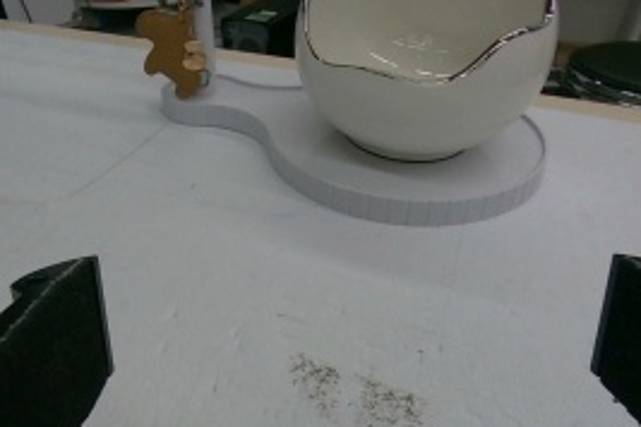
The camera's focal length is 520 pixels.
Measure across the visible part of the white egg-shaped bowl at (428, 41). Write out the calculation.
Physical size ≈ 12.1 cm
Edge pixels: (298, 64), (548, 64)
Size in the image = 548 − 298 = 250 px
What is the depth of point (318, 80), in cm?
26.2
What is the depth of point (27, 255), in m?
0.25
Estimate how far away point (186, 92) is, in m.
0.35
